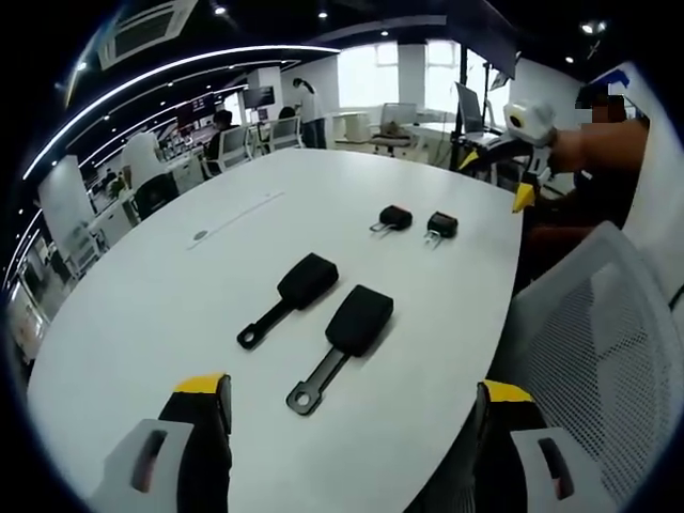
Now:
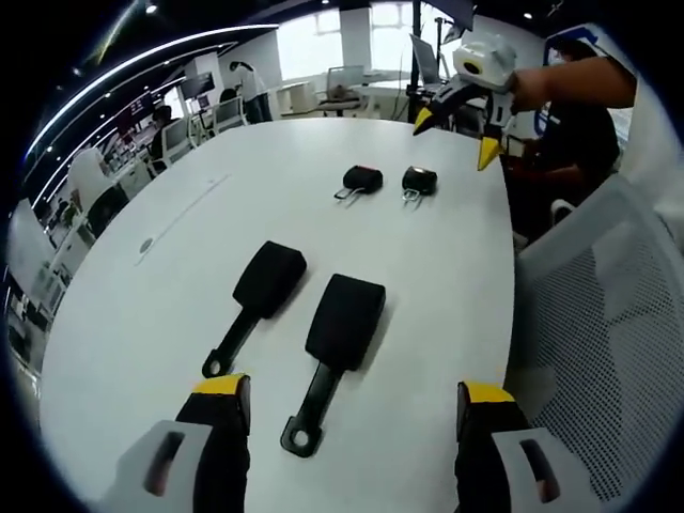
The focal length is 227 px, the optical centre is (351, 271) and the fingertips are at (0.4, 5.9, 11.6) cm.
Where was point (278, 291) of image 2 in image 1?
[312, 291]
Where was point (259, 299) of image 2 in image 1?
[296, 295]
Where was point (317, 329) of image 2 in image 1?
[336, 322]
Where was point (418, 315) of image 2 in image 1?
[420, 326]
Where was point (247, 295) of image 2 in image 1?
[288, 290]
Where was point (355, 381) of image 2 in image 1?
[358, 364]
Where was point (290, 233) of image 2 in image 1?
[329, 248]
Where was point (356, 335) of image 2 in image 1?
[365, 331]
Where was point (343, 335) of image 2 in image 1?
[355, 326]
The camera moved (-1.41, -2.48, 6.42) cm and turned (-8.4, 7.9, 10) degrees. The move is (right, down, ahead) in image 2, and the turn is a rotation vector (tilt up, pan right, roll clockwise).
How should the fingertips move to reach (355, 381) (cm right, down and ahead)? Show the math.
Match in image 1: (358, 364)
Lens distortion: small
Without the rotation = (358, 364) rotated by (8.4, -7.9, -10) degrees = (340, 327)
Shift in y = 327 - 381 = -54 px
Pixels from centre = 327 - 271 = 56 px
Depth = (focal length * move down - pixels from centre * move ahead) / shift = (227 * (-2.48) - 56 * 6.42) / (-54) = (-562.96 - 359.52) / (-54) = -922.48 / (-54) = 17.1 cm
Right of the camera: about 0.3 cm
Down from the camera: about 9.0 cm
Offset = (right, down, depth) - fingertips = (0.3, 9.0, 17.1) - (0.4, 5.9, 11.6) = (-0.1, 3.1, 5.5) cm
If I closed now, would that point be between the fingertips? no
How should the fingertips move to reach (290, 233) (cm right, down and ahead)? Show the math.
Match in image 1: (329, 248)
Lens distortion: too large to triangulate
Depth by eye: about 28.4 cm
Right of the camera: about -8.0 cm
Down from the camera: about -5.0 cm
Offset = (right, down, depth) - fingertips = (-8.0, -5.0, 28.4) - (0.4, 5.9, 11.6) = (-8.4, -10.9, 16.8) cm
If I closed now, would that point be between the fingertips? no
